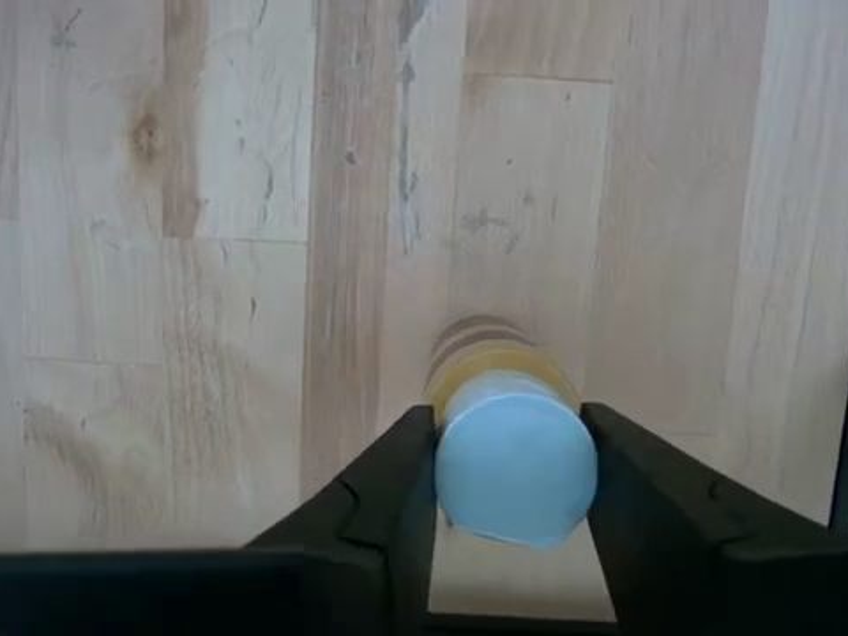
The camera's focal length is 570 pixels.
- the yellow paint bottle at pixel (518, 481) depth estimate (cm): 9.5
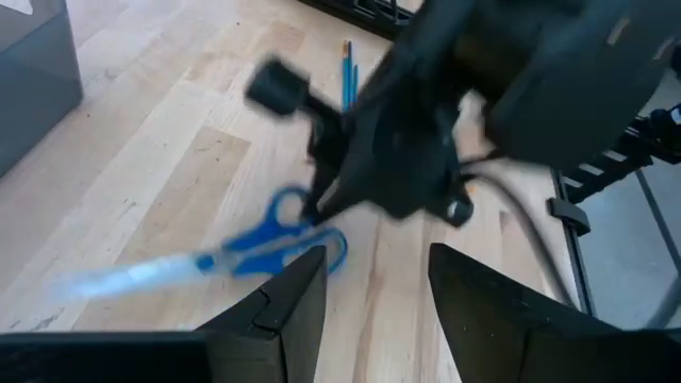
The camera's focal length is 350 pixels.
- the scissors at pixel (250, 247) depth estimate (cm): 27.4
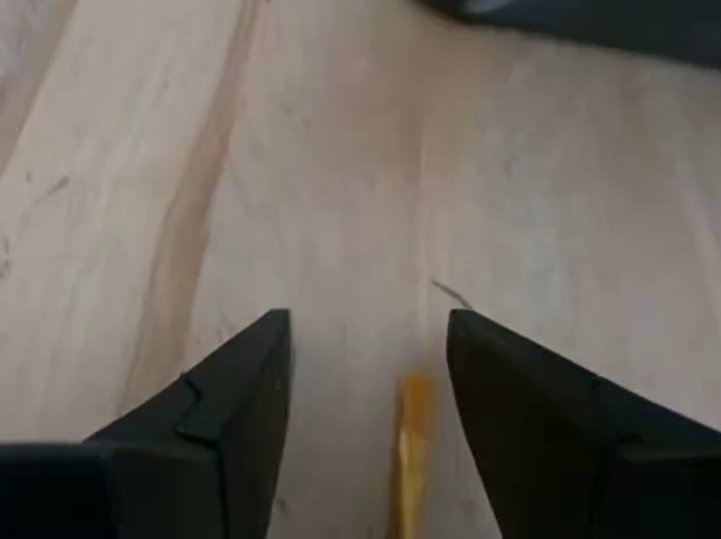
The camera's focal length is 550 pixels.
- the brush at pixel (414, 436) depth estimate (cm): 10.3
